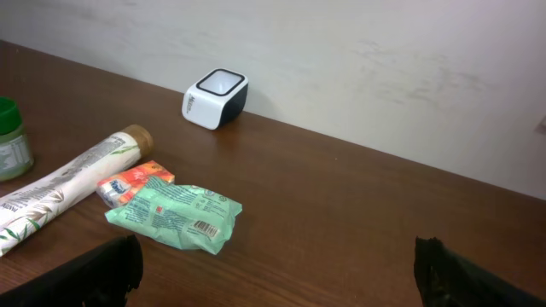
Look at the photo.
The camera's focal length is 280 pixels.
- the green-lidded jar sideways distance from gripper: 29.8 cm to the left
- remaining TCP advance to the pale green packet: 16.4 cm
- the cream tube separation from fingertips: 29.1 cm
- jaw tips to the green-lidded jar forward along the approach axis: 21.5 cm
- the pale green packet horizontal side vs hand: left
